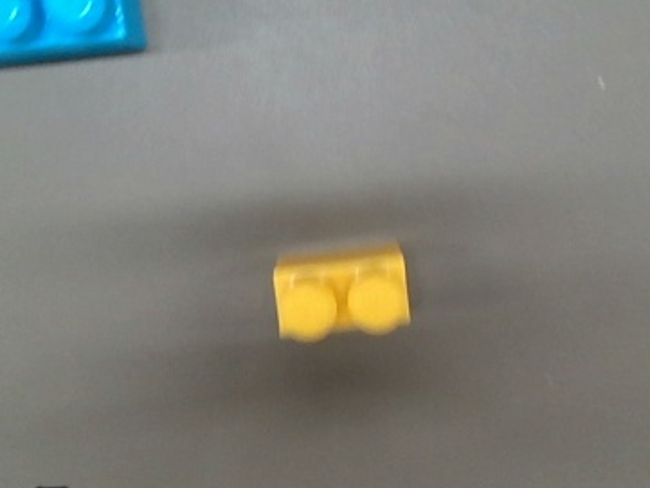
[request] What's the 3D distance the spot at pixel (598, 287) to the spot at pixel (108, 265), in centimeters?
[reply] 25.7 cm
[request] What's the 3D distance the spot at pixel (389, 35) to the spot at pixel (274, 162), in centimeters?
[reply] 8.5 cm
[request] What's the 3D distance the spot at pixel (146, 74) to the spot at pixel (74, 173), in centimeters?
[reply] 6.3 cm
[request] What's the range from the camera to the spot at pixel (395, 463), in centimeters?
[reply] 38.5 cm
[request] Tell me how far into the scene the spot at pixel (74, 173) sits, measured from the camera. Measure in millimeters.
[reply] 355 mm
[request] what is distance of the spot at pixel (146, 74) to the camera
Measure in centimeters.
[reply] 34.6 cm
